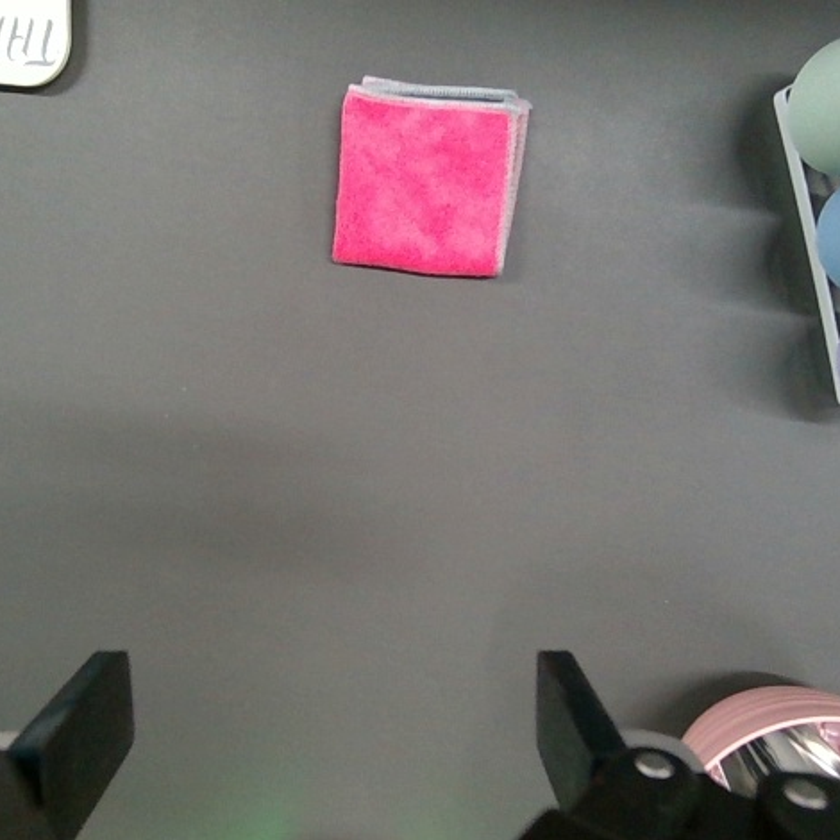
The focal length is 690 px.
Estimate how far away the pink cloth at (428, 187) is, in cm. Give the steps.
True size: about 12.2 cm
Edge pixels: (421, 271), (438, 88)
Size in the image = sqrt((438 - 421)^2 + (271 - 88)^2) = 184 px
Depth = focal length * true size / size in the image = 690 * 12.2 / 184 = 45.8 cm
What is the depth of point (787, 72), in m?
0.448
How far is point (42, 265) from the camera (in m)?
0.526
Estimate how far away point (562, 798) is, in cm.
12.8
